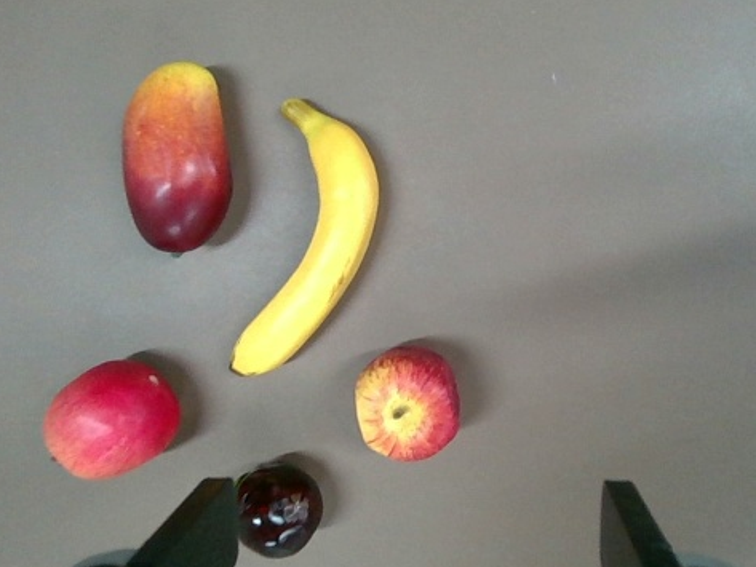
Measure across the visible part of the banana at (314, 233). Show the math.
Actual size ≈ 15.9 cm
Opposite edges: (290, 356), (337, 120)
Size in pixels = √((337 - 290)² + (356 - 120)²) = 241 px
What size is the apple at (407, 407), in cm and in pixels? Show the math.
Actual size ≈ 7.2 cm
Opposite edges: (407, 345), (407, 460)
Size in pixels = 460 - 345 = 115 px
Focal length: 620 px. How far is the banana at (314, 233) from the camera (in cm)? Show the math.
Depth = focal length · actual size / size in pixels = 620 · 15.9 / 241 = 40.9 cm
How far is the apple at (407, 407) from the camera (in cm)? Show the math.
Depth = focal length · actual size / size in pixels = 620 · 7.2 / 115 = 38.8 cm
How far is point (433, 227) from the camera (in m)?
0.43
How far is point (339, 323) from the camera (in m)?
0.44
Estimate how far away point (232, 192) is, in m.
0.41
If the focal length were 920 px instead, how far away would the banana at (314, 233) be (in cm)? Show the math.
Depth = focal length · actual size / size in pixels = 920 · 15.9 / 241 = 60.7 cm
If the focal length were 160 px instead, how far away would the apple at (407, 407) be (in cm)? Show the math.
Depth = focal length · actual size / size in pixels = 160 · 7.2 / 115 = 10.0 cm
